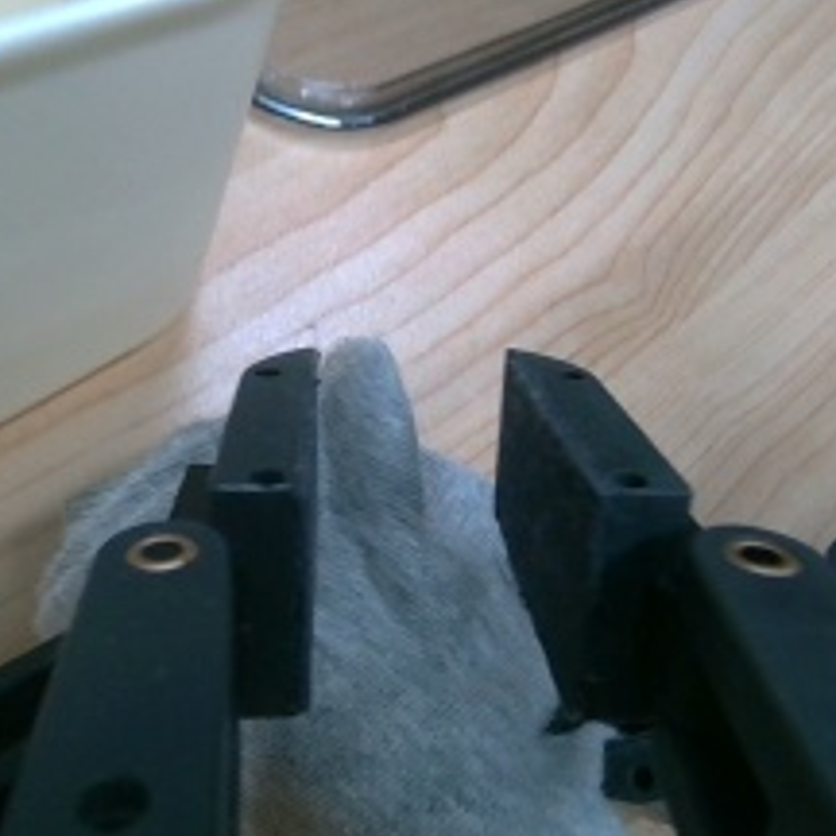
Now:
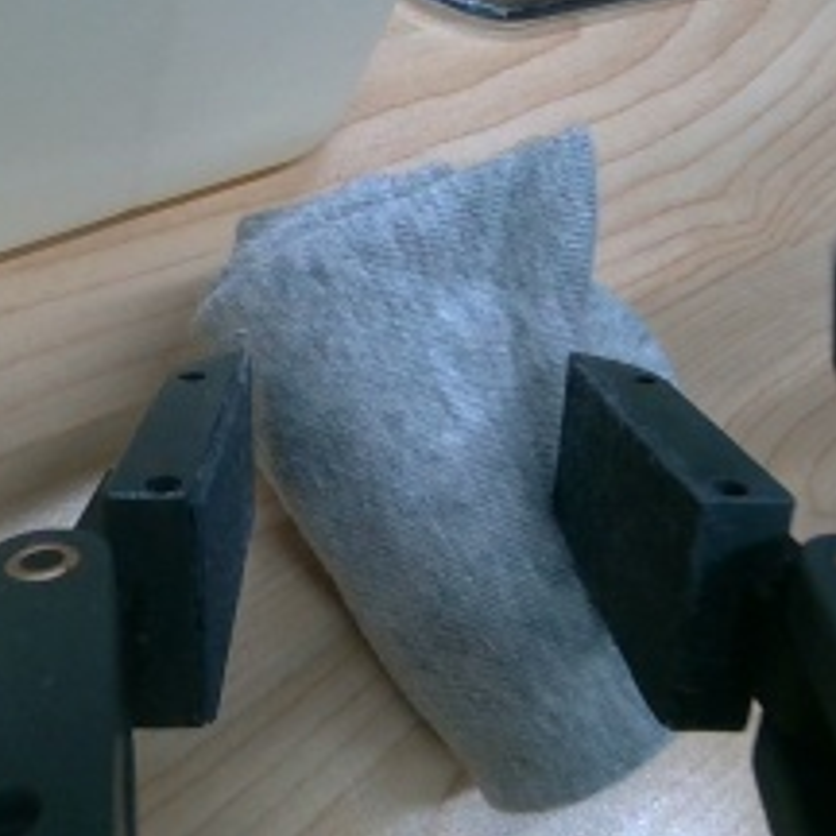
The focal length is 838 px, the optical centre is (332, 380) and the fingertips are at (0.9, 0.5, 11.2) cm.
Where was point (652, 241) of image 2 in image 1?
[542, 343]
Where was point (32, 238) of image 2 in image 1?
out of view
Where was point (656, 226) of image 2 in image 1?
[544, 326]
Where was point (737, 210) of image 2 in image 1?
[624, 290]
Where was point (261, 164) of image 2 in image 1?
[122, 348]
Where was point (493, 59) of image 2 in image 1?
[358, 172]
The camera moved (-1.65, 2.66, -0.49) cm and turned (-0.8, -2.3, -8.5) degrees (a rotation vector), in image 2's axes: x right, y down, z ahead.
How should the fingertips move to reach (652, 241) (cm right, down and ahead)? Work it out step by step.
Match in image 1: (542, 343)
Lens distortion: small
Without the rotation = (542, 343) rotated by (0.8, 2.3, 8.5) degrees = (582, 365)
Disparity in y = 365 - 241 = 124 px
Pixels from centre = 365 - 380 = -15 px
Depth = (focal length * move down - pixels from centre * move ahead) / disparity = (838 * 2.66 - (-15) * (-0.49)) / 124 = (2229.08 - 7.35) / 124 = 2221.73 / 124 = 17.9 cm
Right of the camera = (x - centre x) * depth / focal length = (652 - 332) * 17.9 / 838 = 6.8 cm
Down from the camera = (y - centre y) * depth / focal length = (241 - 380) * 17.9 / 838 = -3.0 cm
Offset = (right, down, depth) - fingertips = (6.8, -3.0, 17.9) - (0.9, 0.5, 11.2) = (5.9, -3.5, 6.7) cm
Would closing now pinch that exact spot? no
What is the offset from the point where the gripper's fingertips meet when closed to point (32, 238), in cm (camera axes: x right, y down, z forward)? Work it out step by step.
Match in image 1: out of view, so can't triangulate
Depth: about 12.8 cm
Right of the camera = (x - centre x) * depth / focal length = (32 - 332) * 12.8 / 838 = -4.6 cm
Down from the camera = (y - centre y) * depth / focal length = (238 - 380) * 12.8 / 838 = -2.2 cm
Offset = (right, down, depth) - fingertips = (-4.6, -2.2, 12.8) - (0.9, 0.5, 11.2) = (-5.5, -2.7, 1.6) cm
Would closing now pinch that exact spot? no
